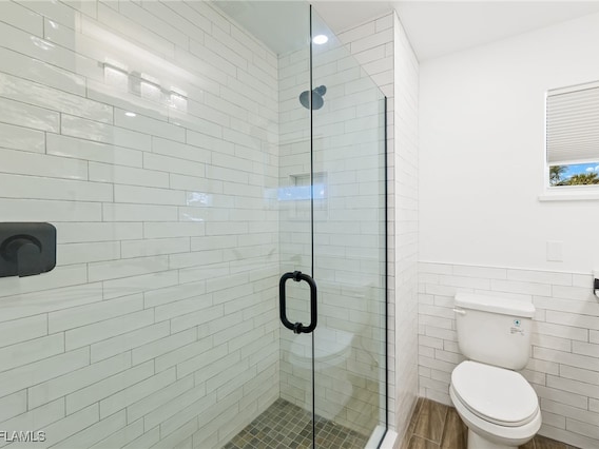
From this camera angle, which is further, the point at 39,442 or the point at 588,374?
the point at 588,374

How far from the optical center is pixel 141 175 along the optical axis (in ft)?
4.01

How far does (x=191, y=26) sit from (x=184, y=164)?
69 centimetres

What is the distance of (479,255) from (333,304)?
1214mm

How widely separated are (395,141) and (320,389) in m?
1.47

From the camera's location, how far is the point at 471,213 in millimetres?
2042

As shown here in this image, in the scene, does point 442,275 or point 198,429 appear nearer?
point 198,429

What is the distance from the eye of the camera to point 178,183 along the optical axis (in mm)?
1361

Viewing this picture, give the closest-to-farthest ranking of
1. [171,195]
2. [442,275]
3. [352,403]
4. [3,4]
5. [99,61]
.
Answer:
[3,4], [99,61], [171,195], [352,403], [442,275]

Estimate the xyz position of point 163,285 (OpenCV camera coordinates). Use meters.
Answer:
(-0.59, 0.27, 1.28)

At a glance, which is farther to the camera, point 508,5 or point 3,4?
point 508,5

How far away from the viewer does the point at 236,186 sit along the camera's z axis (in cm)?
165

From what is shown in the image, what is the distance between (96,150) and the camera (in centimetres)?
107

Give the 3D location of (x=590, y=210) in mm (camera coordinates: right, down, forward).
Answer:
(1788, -87, 1701)

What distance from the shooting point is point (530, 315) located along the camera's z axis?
5.62ft

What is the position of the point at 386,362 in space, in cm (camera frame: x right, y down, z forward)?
(54, 85, 176)

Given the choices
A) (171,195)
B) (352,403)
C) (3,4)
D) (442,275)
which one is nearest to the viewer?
(3,4)

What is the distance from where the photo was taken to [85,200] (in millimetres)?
1027

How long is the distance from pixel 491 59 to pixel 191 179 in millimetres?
2180

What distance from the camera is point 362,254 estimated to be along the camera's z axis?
171 cm

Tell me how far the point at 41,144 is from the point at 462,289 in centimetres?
240

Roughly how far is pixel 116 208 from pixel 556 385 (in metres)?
2.67

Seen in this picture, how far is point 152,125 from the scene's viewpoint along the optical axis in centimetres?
127
